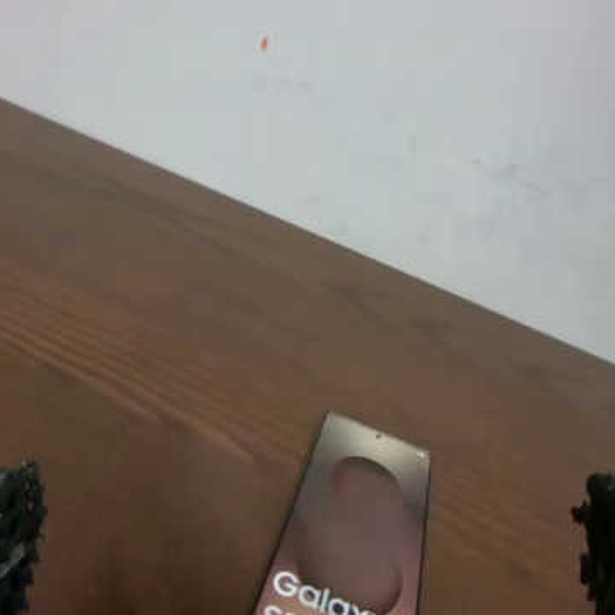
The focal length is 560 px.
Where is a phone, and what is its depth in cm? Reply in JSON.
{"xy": [345, 566], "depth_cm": 27.9}
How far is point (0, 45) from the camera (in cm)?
60.9
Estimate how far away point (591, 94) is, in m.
0.52
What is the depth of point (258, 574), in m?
0.27
